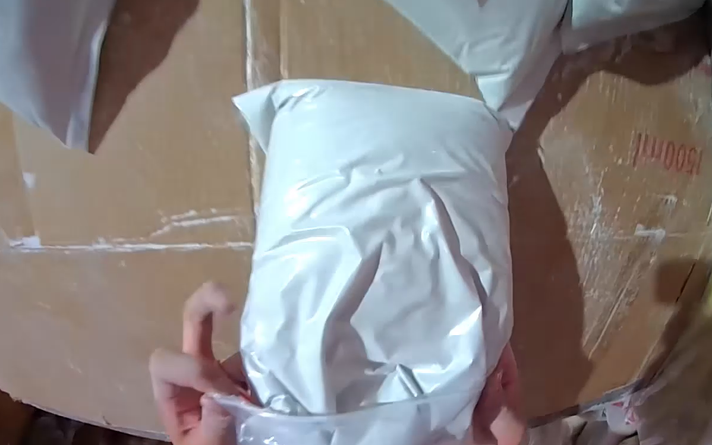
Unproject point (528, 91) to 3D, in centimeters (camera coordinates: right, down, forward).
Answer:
(10.6, -8.1, 19.6)

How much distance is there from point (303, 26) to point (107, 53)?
4.96 inches

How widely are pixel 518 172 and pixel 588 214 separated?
83mm

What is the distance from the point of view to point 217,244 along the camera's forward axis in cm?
23.3

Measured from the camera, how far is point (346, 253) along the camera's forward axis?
141 millimetres

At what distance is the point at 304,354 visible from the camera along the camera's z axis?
145mm

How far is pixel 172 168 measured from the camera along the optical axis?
0.211 metres

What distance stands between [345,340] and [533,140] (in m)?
0.184

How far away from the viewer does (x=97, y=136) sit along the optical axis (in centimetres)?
19.4

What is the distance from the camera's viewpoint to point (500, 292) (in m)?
0.161

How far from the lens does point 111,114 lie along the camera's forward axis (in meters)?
0.189

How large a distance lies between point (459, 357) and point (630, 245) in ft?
0.810

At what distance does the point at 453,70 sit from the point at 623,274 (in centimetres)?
26.2

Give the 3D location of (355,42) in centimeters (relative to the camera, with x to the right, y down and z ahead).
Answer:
(0.1, -10.5, 19.5)

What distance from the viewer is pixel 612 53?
20.2 centimetres

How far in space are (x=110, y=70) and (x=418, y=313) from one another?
0.226 m

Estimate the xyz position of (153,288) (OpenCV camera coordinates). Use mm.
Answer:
(-146, 47, 233)

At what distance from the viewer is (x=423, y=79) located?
0.206 meters
